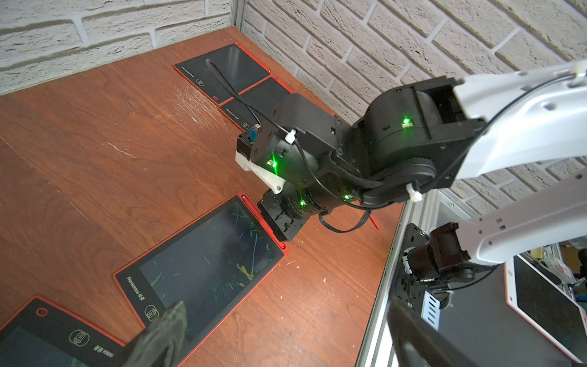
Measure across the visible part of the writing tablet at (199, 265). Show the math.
Real span ~ 14.2 cm
Opposite edges: (175, 233), (233, 309)
Span in the image = sqrt((233 - 175)**2 + (309 - 233)**2) = 96 px
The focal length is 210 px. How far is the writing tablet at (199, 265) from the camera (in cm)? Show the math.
Distance from the camera = focal length * real span / span in the image = 210 * 14.2 / 96 = 31.1 cm
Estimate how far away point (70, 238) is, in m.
0.280
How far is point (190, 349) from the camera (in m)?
0.272
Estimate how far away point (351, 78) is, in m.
0.562
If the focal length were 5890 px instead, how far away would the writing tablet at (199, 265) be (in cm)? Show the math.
Distance from the camera = focal length * real span / span in the image = 5890 * 14.2 / 96 = 871.2 cm
